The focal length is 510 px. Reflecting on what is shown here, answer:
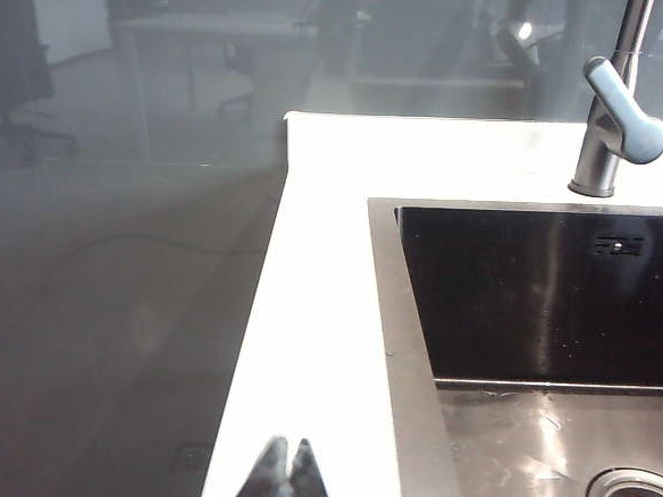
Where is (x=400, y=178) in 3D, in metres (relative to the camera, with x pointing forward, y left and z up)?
(0.571, -0.076, 0.078)

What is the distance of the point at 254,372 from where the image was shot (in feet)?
0.914

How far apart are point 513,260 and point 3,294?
2.150 feet

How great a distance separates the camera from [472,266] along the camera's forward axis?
0.522 m

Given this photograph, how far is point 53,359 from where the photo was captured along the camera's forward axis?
29.63 inches

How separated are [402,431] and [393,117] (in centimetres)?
44.3

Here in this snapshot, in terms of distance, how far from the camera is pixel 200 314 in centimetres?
72.1

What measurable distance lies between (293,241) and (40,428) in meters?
0.635

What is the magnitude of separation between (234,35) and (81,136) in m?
0.219

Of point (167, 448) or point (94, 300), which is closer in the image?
point (94, 300)

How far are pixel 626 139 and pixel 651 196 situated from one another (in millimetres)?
112

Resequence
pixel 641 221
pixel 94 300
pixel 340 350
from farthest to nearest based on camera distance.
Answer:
pixel 94 300, pixel 641 221, pixel 340 350

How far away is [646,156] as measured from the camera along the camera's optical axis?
46.9 cm

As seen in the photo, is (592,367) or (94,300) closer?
(592,367)

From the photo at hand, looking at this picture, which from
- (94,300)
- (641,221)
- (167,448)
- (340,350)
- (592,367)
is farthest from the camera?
(167,448)

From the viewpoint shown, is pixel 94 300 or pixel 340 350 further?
pixel 94 300

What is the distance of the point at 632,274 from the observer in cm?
52.0

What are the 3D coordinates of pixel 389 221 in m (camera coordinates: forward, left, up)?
(0.459, -0.052, 0.024)

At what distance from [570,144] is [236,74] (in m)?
0.393

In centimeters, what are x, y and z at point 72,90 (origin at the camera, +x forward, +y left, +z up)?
(59.7, 29.5, 18.1)

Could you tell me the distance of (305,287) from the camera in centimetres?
35.9

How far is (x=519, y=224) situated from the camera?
0.501 m

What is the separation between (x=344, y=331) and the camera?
31.3 centimetres
